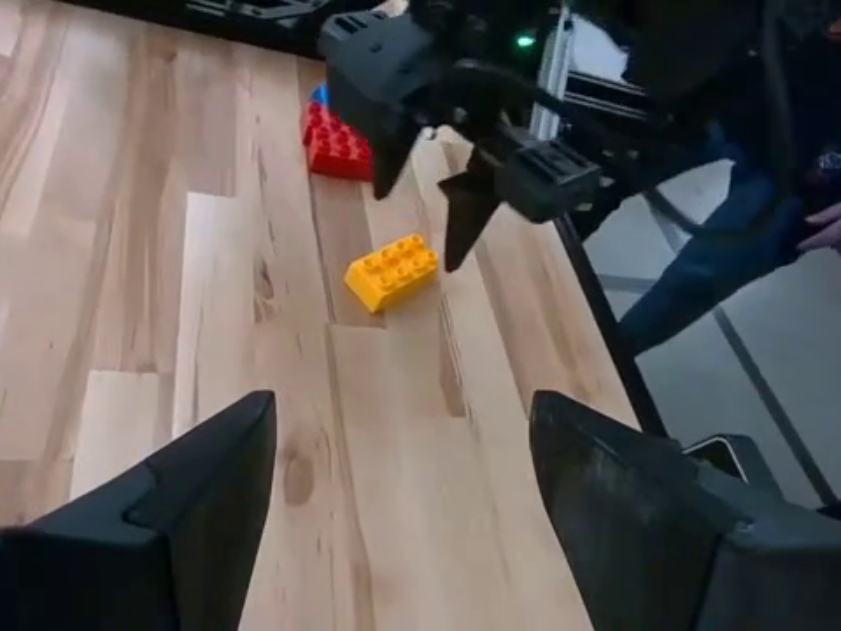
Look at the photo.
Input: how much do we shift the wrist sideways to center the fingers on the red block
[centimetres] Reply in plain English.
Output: That's 2.7 centimeters to the left.
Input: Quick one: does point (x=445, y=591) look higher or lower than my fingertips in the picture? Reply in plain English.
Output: Point (x=445, y=591) is lower in the picture.
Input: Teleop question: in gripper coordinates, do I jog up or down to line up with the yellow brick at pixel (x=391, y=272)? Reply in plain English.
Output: Go down.
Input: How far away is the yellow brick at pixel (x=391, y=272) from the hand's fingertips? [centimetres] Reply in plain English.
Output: Looks like 27.9 centimeters.
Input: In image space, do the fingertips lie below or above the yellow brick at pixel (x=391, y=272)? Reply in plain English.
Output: The fingertips appear below the yellow brick at pixel (x=391, y=272) in the shot.
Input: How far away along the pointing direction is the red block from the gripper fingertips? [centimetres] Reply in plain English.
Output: About 36.6 centimeters along the axis.
